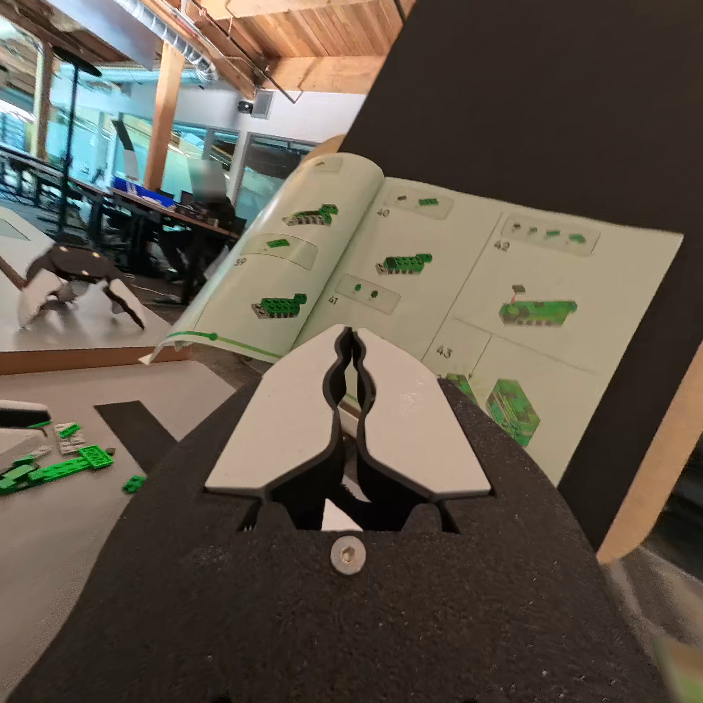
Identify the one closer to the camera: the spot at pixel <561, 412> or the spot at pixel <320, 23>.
The spot at pixel <561, 412>
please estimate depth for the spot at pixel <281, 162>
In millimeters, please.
4823 mm
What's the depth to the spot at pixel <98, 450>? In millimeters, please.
299 mm
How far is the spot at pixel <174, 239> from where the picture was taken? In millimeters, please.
3399 mm
